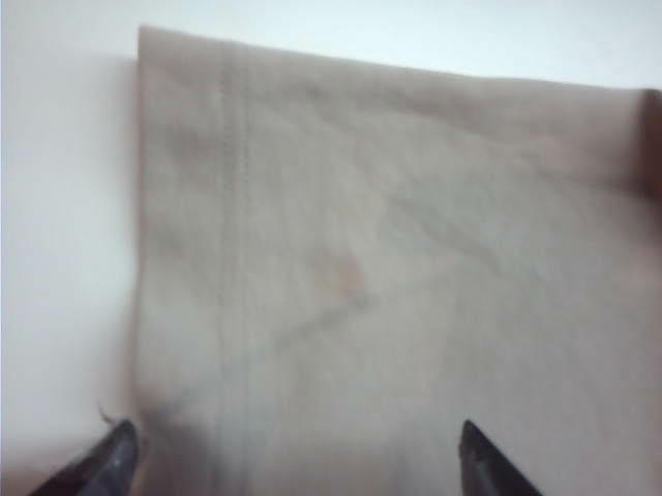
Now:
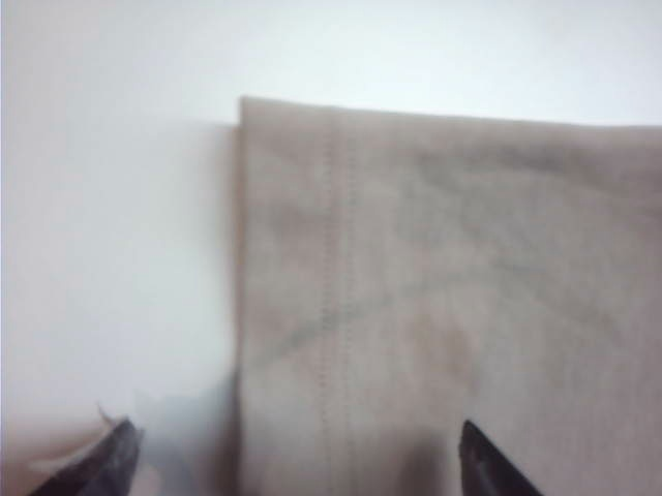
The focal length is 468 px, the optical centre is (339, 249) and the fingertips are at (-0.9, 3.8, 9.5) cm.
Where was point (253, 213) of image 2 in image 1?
[151, 136]
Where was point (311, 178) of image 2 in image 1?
[208, 104]
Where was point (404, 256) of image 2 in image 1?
[300, 187]
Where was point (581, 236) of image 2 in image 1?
[465, 176]
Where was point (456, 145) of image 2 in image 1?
[346, 84]
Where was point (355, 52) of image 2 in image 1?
out of view
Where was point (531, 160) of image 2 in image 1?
[416, 104]
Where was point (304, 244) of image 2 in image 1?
[202, 169]
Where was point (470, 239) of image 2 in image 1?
[362, 174]
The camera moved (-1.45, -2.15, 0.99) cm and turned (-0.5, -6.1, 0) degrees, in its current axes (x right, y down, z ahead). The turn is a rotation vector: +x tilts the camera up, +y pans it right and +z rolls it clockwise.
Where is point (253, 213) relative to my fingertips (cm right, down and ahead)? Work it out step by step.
Same point in image 1: (151, 136)
Lens distortion: small
With the camera's turn undone = (151, 136) rotated by (0.5, 6.1, 0) degrees = (206, 136)
Disparity in y = 136 - 213 = -77 px
Pixels from centre = 136 - 249 = -113 px
Depth = (focal length * move down - pixels from centre * move ahead) / disparity = (468 * (-2.15) - (-113) * 0.99) / (-77) = (-1006.2 - (-111.87)) / (-77) = -894.33 / (-77) = 11.6 cm
Right of the camera = (x - centre x) * depth / focal length = (253 - 339) * 11.6 / 468 = -2.1 cm
Down from the camera = (y - centre y) * depth / focal length = (213 - 249) * 11.6 / 468 = -0.9 cm
From the fingertips = (right, down, depth) - fingertips = (-2.1, -0.9, 11.6) - (-0.9, 3.8, 9.5) = (-1.2, -4.7, 2.1) cm
Would closing now pinch that exact spot? no
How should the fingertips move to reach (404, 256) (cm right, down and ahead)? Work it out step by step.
Same point in image 1: (300, 187)
Lens distortion: small
With the camera's turn undone = (300, 187) rotated by (0.5, 6.1, 0) degrees = (350, 183)
Disparity in y = 183 - 256 = -73 px
Pixels from centre = 183 - 249 = -66 px
Depth = (focal length * move down - pixels from centre * move ahead) / disparity = (468 * (-2.15) - (-66) * 0.99) / (-73) = (-1006.2 - (-65.34)) / (-73) = -940.86 / (-73) = 12.9 cm
Right of the camera = (x - centre x) * depth / focal length = (404 - 339) * 12.9 / 468 = 1.8 cm
Down from the camera = (y - centre y) * depth / focal length = (256 - 249) * 12.9 / 468 = 0.2 cm
From the fingertips = (right, down, depth) - fingertips = (1.8, 0.2, 12.9) - (-0.9, 3.8, 9.5) = (2.7, -3.6, 3.4) cm
Would closing now pinch that exact spot? no
